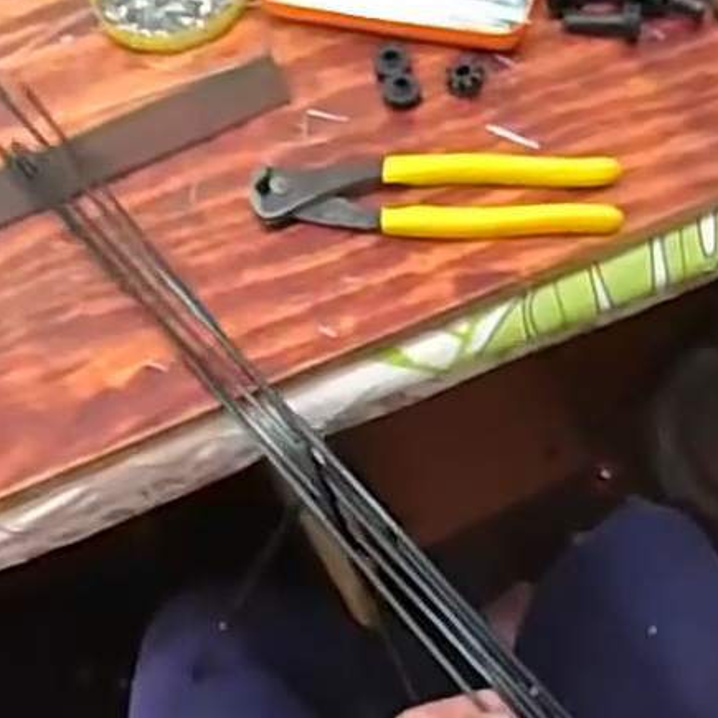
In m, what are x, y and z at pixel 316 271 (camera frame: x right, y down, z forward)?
(-0.019, -0.039, 0.480)

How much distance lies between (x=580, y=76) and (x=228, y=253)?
0.641ft

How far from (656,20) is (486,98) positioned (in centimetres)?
10.6

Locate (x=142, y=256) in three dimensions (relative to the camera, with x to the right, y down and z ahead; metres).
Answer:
(-0.097, -0.046, 0.484)

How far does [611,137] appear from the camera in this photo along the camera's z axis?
49.8 centimetres

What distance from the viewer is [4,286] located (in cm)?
49.6

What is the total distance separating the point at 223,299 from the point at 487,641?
185 millimetres

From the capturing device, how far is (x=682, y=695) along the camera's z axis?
0.537 meters

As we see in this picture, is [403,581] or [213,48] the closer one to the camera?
[403,581]

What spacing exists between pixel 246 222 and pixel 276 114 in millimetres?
65

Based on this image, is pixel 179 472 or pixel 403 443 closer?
pixel 179 472

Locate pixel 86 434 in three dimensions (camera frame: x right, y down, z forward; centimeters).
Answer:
(-11.3, 3.1, 45.4)

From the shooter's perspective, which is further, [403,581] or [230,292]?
[230,292]

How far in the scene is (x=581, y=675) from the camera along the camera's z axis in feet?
2.014

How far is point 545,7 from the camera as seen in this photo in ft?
1.760

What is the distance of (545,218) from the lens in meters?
0.475

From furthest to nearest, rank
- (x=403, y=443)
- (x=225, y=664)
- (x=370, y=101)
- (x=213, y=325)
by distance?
(x=403, y=443) > (x=225, y=664) > (x=370, y=101) > (x=213, y=325)

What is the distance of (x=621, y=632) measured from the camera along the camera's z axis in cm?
59.6

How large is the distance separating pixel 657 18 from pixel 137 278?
0.975 feet

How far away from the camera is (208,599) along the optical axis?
26.80 inches

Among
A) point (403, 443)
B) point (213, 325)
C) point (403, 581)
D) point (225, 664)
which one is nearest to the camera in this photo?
point (403, 581)

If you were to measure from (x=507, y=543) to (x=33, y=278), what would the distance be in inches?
30.09

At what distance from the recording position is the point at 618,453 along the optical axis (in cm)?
122.9
